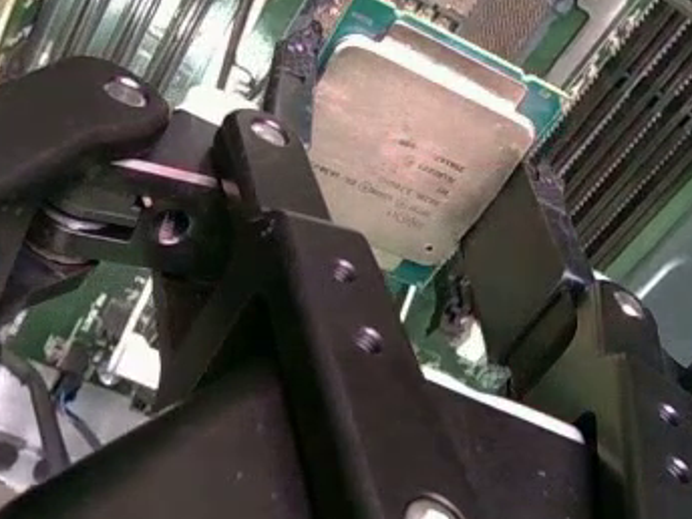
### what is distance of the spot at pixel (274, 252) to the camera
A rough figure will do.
0.09 metres

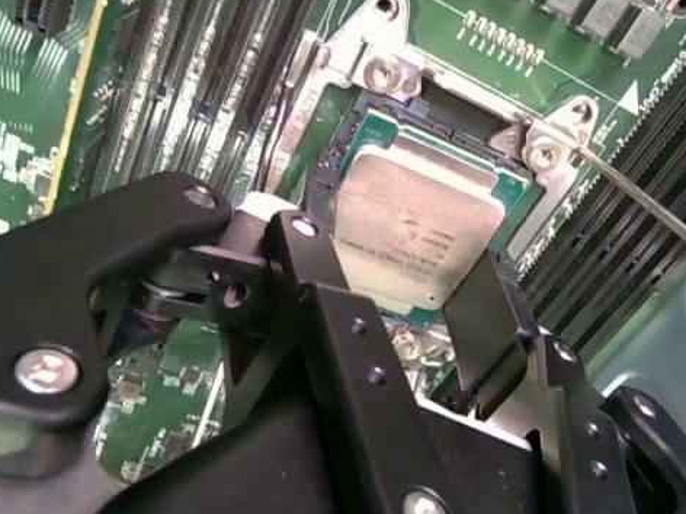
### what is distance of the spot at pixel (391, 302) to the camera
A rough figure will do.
0.16 metres

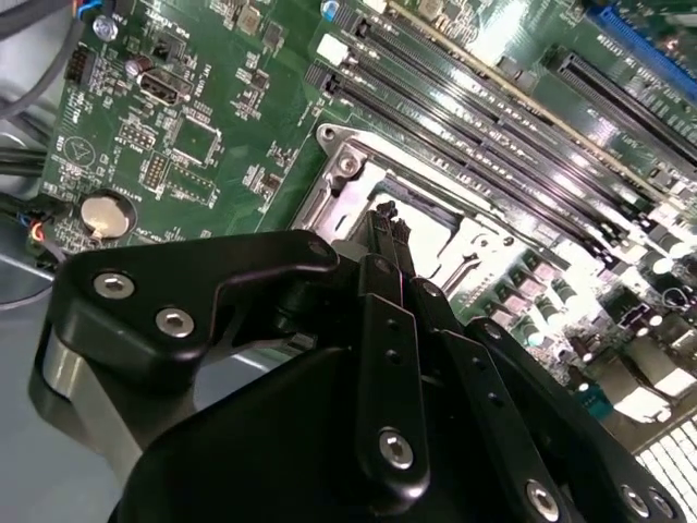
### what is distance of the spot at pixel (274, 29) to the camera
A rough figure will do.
0.15 metres

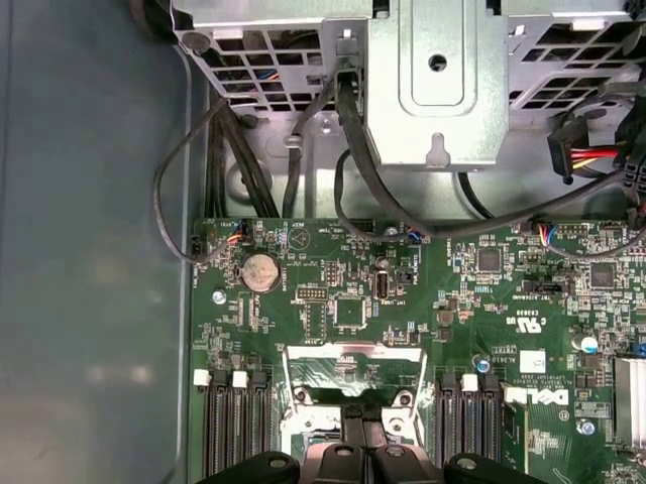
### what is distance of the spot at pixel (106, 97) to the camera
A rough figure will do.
0.15 metres

